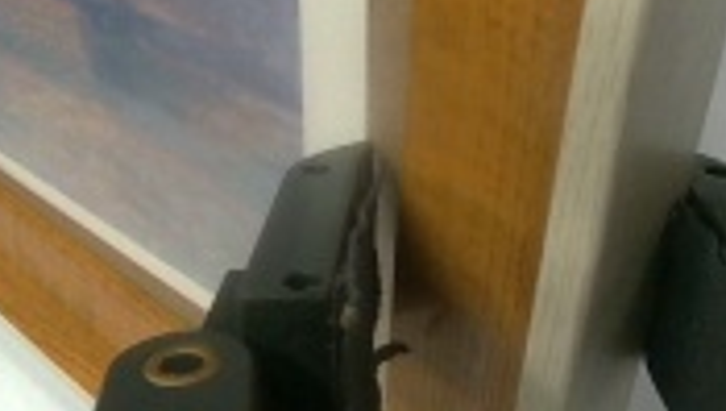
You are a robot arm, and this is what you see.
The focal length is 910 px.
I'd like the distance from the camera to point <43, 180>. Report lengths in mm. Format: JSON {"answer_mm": 199}
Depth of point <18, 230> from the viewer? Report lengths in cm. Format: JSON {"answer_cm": 19.9}
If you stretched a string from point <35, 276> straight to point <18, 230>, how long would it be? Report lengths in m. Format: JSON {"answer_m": 0.011}
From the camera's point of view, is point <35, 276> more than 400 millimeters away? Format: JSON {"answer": false}
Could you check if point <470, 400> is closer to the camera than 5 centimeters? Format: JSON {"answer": false}
